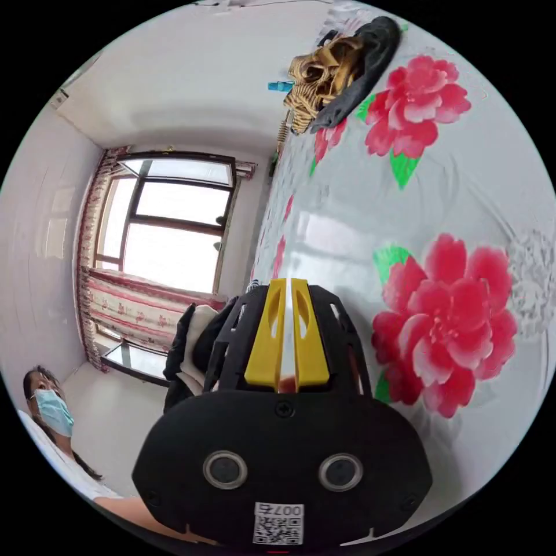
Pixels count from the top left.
1. Depth of pixel x=274, y=406 from the viewer? Reply in plain English.
The camera is 4.4 centimeters from pixel x=274, y=406.
2. What's the depth to pixel x=299, y=405? Reply in plain English.
Its depth is about 4.5 centimeters.
3. Give the 3D distance separating pixel x=332, y=372 and pixel x=274, y=406. Reply in plain English.
Somewhere around 2.8 centimeters.
4. Give the depth of pixel x=335, y=368 relative to the camera. Reply in plain English.
It's about 6.0 centimeters away.
5. Need depth of pixel x=332, y=372 from the camera. Reply in plain English.
Somewhere near 5.9 centimeters.
6. Please estimate how far pixel x=299, y=405 lies from pixel x=233, y=399. Reply in plain English.
Looks like 2.2 centimeters.
7. Depth reading at pixel x=233, y=399? Reply in plain English.
The camera is 4.6 centimeters from pixel x=233, y=399.
